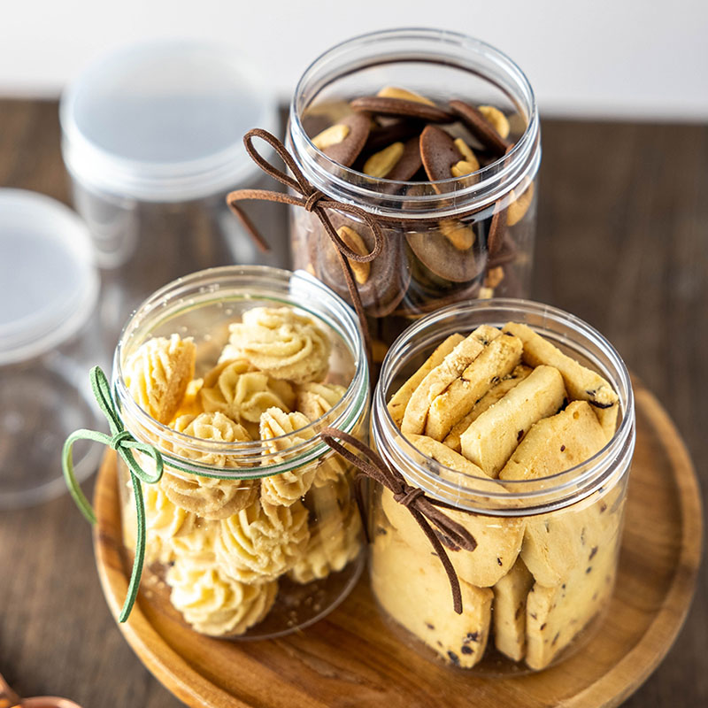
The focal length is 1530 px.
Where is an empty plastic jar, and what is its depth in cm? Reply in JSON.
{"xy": [163, 152], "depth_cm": 64.9}
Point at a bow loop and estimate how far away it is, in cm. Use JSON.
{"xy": [135, 473], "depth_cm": 43.9}
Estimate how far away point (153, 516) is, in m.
0.457
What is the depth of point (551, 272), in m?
0.694
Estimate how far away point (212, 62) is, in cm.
69.3
